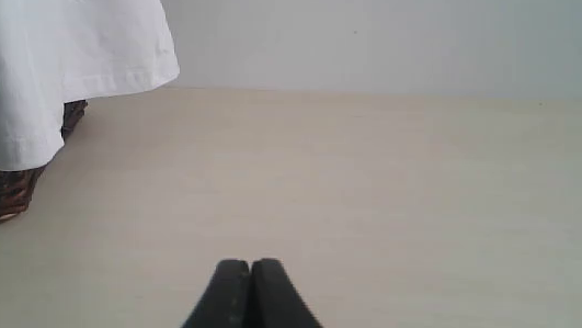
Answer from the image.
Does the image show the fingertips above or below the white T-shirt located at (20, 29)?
Below.
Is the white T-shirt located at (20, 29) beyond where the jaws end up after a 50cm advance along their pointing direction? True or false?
False.
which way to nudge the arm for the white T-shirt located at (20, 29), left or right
Left.
